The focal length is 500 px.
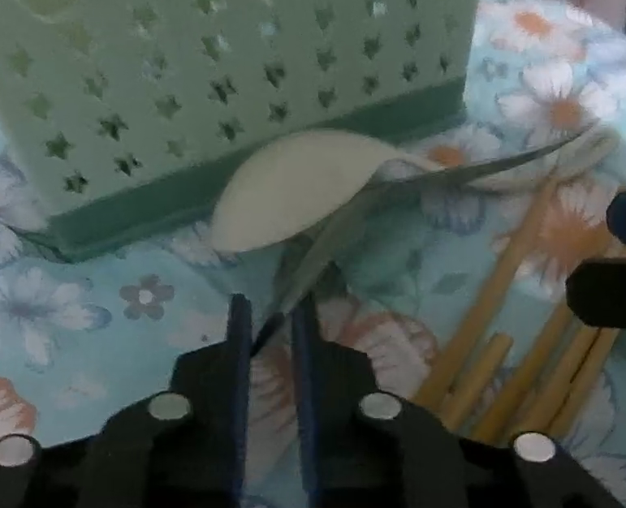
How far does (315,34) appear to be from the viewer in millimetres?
149

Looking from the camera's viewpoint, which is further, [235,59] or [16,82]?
[235,59]

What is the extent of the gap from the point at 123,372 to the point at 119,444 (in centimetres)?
7.1

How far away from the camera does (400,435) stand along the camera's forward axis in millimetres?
75

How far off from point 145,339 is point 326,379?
0.245 ft

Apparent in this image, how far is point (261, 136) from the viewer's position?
0.561 feet

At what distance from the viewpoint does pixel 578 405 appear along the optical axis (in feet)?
0.408

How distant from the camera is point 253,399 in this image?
0.420ft

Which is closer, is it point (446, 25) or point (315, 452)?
point (315, 452)

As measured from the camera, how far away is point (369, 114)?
0.185 metres

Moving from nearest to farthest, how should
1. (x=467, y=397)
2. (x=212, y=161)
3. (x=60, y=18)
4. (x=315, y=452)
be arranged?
(x=315, y=452), (x=60, y=18), (x=467, y=397), (x=212, y=161)

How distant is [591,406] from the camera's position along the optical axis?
12.4cm

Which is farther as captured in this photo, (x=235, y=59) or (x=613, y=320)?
(x=235, y=59)

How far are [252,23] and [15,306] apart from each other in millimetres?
120

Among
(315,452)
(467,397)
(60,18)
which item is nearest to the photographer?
(315,452)

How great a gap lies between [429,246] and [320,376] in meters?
0.082

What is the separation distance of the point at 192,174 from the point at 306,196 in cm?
4.5

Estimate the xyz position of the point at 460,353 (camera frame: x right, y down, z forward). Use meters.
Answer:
(0.041, 0.028, 0.134)

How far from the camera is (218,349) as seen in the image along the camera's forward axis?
97mm

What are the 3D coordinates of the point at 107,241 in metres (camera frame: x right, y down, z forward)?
(-0.073, -0.003, 0.167)

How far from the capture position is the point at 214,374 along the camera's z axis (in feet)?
0.296

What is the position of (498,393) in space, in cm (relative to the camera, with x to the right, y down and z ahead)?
(5.2, 4.0, 13.1)

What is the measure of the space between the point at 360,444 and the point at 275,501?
0.051 meters
